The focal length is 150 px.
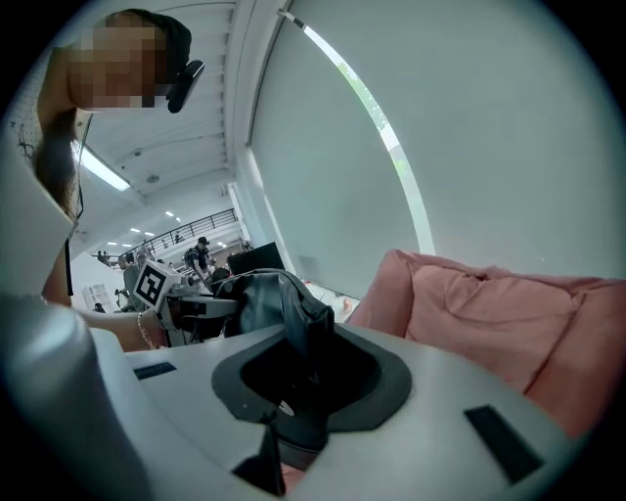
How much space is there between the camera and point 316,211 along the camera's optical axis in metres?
1.040

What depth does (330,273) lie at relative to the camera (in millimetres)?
1212

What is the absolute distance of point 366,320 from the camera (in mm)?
427

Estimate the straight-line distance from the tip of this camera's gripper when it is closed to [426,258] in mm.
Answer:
418

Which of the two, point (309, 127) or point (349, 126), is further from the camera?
point (309, 127)

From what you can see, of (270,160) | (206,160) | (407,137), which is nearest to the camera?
(407,137)

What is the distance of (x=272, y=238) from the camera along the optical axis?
200.4cm

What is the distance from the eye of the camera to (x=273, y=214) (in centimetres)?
196.7

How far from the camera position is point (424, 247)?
0.479 metres

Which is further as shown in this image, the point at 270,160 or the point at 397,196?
the point at 270,160

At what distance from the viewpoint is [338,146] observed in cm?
63.1

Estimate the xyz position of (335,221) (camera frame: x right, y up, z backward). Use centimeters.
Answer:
(13.7, 17.7, -90.4)

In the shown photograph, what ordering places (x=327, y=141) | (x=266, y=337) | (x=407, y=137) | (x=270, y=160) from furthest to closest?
(x=270, y=160)
(x=327, y=141)
(x=407, y=137)
(x=266, y=337)

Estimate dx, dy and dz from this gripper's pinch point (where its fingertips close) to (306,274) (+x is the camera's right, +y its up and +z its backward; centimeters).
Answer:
(-6.9, -23.5, -159.3)

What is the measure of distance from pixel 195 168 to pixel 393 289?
11.117ft

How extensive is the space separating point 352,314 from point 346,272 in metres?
0.537

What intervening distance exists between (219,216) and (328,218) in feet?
16.084

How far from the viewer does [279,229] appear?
6.544ft

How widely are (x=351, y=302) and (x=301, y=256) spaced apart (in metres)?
0.785

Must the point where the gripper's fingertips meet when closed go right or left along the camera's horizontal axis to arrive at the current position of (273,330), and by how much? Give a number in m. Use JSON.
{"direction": "left", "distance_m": 0.019}

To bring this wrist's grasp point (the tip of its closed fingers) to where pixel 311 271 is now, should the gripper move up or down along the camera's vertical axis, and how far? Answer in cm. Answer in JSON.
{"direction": "down", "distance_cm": 17.6}

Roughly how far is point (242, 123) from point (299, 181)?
4.486 ft

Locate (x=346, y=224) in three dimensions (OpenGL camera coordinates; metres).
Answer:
(0.192, 0.145, -0.822)

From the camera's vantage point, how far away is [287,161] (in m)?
1.117

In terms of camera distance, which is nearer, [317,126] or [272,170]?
[317,126]

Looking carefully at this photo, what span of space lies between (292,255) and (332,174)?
1.282 metres

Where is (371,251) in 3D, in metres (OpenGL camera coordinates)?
(0.302, -0.011, -0.736)
